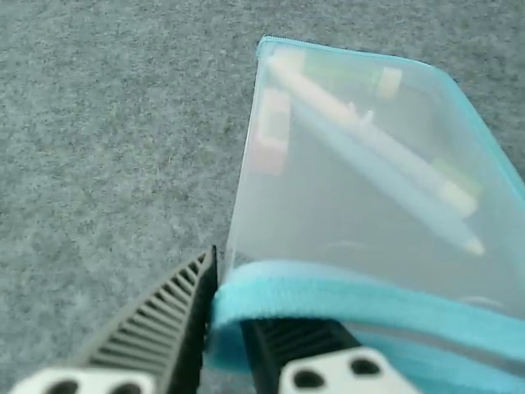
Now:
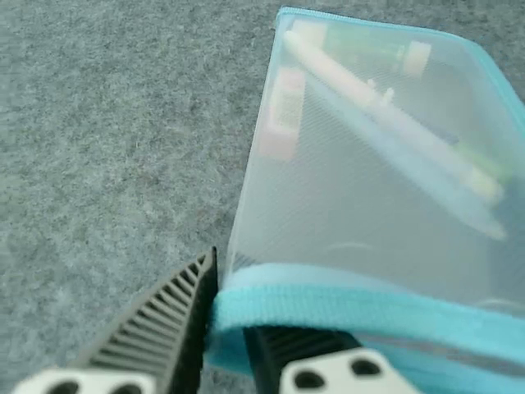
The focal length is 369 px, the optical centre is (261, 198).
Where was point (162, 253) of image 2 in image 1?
hidden
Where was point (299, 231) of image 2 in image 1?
[336, 268]
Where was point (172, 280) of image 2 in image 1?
on the gripper
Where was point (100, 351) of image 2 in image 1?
on the gripper
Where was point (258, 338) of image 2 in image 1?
on the gripper
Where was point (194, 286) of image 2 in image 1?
on the gripper
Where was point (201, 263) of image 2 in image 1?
on the gripper
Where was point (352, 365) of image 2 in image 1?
on the gripper
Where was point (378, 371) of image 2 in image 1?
on the gripper
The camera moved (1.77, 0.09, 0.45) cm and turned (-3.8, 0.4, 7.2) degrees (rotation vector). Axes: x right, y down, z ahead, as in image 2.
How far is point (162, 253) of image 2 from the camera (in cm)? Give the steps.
Same point in image 1: hidden, so can't triangulate
Depth by eye ≈ 19.0 cm
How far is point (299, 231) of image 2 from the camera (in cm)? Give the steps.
Same point in image 1: (336, 268)
Lens distortion: small
Corrected for the turn = (336, 268) rotated by (3.8, -0.4, -7.2) degrees = (339, 233)
Disparity in x = 339 − 299 = 40 px
Pixels from centre = 339 − 261 = 78 px
Depth = (focal length × move right − pixels from centre × move ahead) ÷ disparity = (369 × 1.77 − 78 × 0.45) ÷ 40 = (653.13 − 35.1) ÷ 40 = 618.03 ÷ 40 = 15.5 cm
